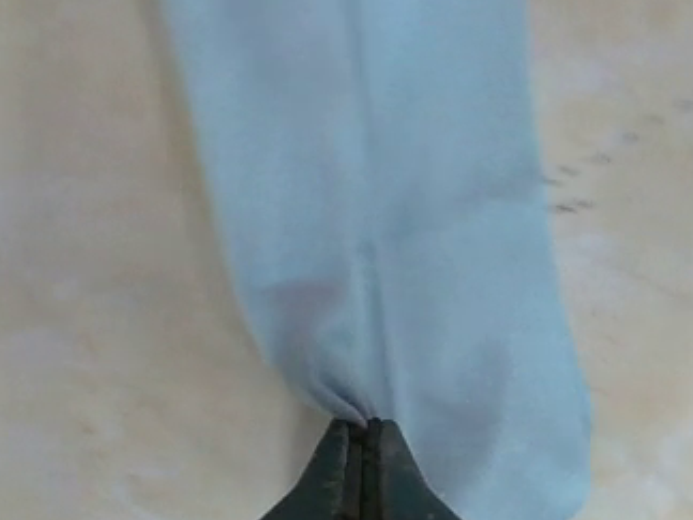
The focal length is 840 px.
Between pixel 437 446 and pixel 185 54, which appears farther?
pixel 437 446

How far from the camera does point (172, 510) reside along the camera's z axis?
0.15 metres

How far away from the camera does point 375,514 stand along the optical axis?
0.10m

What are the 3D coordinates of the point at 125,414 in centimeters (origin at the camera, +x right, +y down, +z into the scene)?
(-3.9, 2.7, 14.8)

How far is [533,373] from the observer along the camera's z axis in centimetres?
16.2

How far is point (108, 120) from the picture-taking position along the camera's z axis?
5.38 inches

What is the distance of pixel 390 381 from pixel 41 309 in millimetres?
62

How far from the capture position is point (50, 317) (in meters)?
0.14

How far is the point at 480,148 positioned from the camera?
15.0 centimetres

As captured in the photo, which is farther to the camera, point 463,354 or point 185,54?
point 463,354

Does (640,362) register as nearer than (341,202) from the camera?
No

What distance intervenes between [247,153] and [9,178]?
3.8cm

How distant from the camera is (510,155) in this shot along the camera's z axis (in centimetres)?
15.2

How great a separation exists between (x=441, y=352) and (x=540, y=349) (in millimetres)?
20

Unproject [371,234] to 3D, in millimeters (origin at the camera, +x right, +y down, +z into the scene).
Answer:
(4, -4, 148)

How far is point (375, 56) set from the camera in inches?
5.63

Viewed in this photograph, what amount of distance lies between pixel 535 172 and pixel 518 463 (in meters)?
0.06

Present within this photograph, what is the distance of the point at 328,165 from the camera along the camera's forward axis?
0.474 ft

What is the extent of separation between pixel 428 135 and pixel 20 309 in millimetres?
75

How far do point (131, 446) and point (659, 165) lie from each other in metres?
0.11

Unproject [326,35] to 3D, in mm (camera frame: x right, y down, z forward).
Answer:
(-3, -36, 140)
